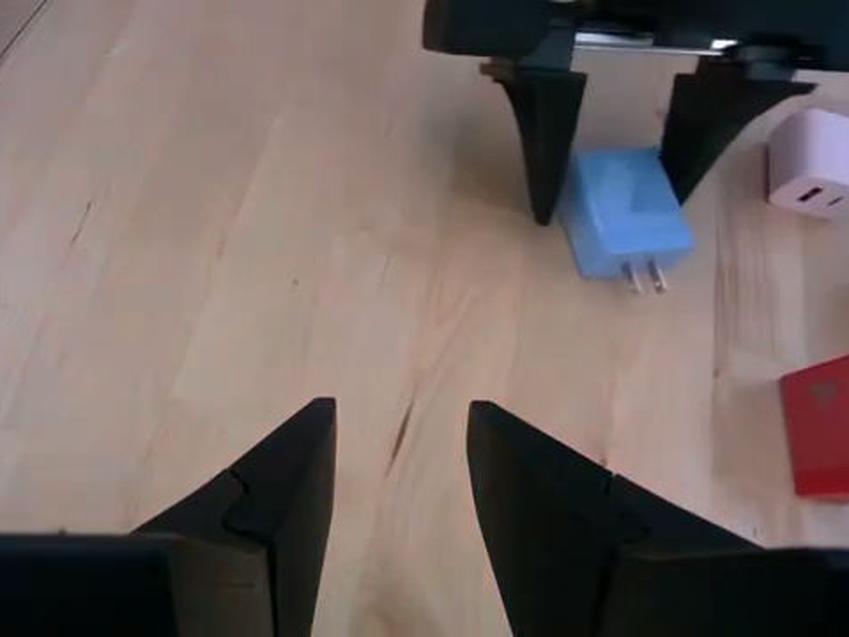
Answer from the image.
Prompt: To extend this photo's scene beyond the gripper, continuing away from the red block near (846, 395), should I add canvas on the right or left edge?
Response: left

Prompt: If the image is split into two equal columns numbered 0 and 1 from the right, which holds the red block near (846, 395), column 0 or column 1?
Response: column 0

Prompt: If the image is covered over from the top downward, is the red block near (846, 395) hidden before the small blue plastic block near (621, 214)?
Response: no

